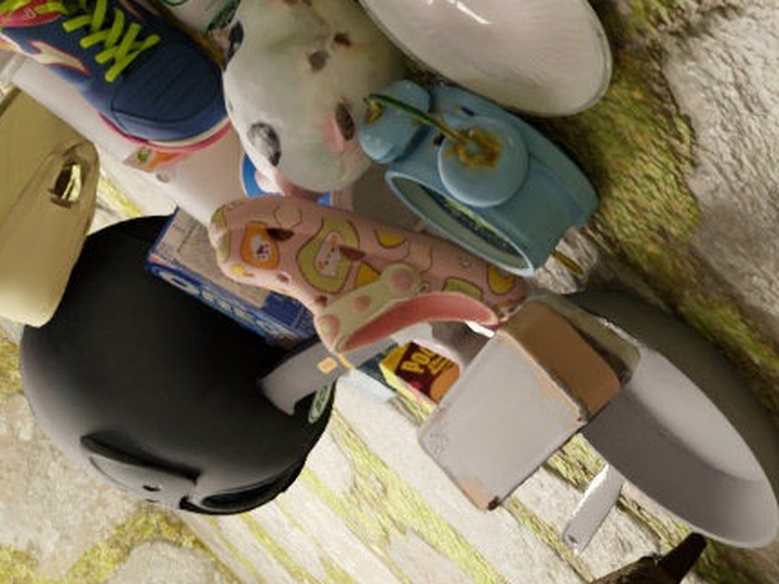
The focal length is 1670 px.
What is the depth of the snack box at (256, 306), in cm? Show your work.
Opposite edges: (154, 243), (394, 394)
Actual span across the view ≈ 22.6 cm
Apparent span = √((394 - 154)² + (394 - 243)²) = 284 px
Distance from the camera = focal length × actual span / apparent span = 1670 × 22.6 / 284 = 132.9 cm
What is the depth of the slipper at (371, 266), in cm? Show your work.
Opposite edges: (208, 222), (516, 310)
Actual span across the view ≈ 19.3 cm
Apparent span = √((516 - 208)² + (310 - 222)²) = 320 px
Distance from the camera = focal length × actual span / apparent span = 1670 × 19.3 / 320 = 100.7 cm
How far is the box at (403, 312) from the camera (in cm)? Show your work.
Opposite edges: (318, 335), (522, 293)
Actual span across the view ≈ 14.9 cm
Apparent span = √((522 - 318)² + (335 - 293)²) = 208 px
Distance from the camera = focal length × actual span / apparent span = 1670 × 14.9 / 208 = 119.6 cm
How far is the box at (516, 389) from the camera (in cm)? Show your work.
Opposite edges: (597, 320), (445, 474)
Actual span across the view ≈ 13.2 cm
Apparent span = √((597 - 445)² + (474 - 320)²) = 216 px
Distance from the camera = focal length × actual span / apparent span = 1670 × 13.2 / 216 = 102.1 cm
